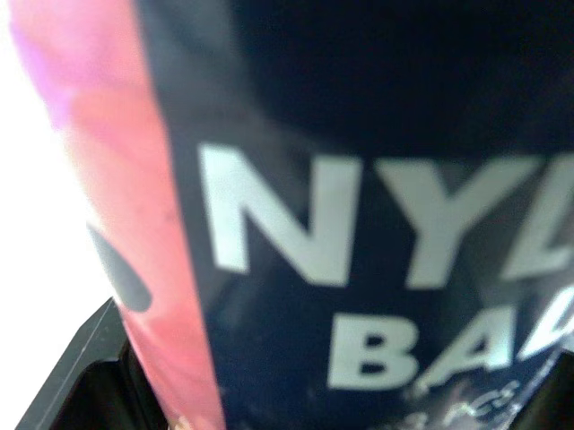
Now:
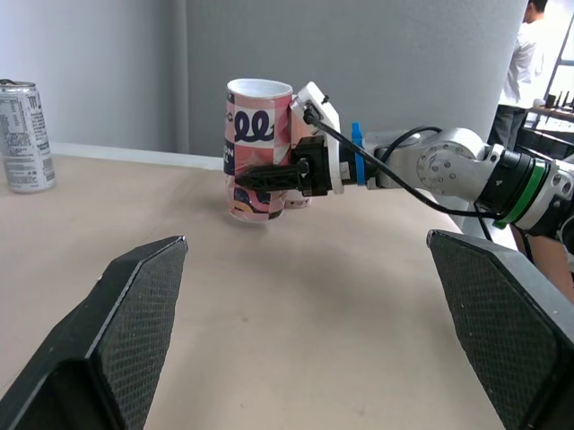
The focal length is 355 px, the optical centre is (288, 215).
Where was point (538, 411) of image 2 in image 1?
on the gripper
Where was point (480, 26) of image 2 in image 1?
out of view
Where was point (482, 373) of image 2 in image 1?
on the gripper
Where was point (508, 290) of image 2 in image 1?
on the gripper
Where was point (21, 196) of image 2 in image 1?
out of view
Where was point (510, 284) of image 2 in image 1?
on the gripper
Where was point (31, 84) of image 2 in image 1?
out of view
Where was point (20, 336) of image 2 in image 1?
out of view
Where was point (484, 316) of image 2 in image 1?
on the gripper
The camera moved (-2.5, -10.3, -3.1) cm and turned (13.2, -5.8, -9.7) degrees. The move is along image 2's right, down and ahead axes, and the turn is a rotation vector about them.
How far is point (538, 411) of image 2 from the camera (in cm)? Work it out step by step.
Same point in image 1: it moves with the camera, so can't triangulate
Estimated depth ~ 6.1 cm
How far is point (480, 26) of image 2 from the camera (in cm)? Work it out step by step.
Same point in image 1: out of view, so can't triangulate
Estimated depth ~ 79.6 cm
